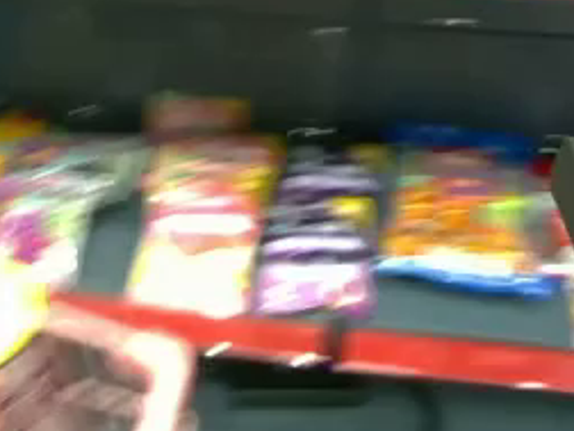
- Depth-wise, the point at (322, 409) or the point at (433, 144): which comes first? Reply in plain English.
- The point at (433, 144) is nearer.
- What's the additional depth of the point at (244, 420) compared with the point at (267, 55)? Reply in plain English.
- 0.230 m more distance.
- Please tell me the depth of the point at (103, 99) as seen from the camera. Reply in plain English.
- Approximately 0.932 m.
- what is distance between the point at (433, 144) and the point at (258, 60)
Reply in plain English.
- Close to 0.231 m.
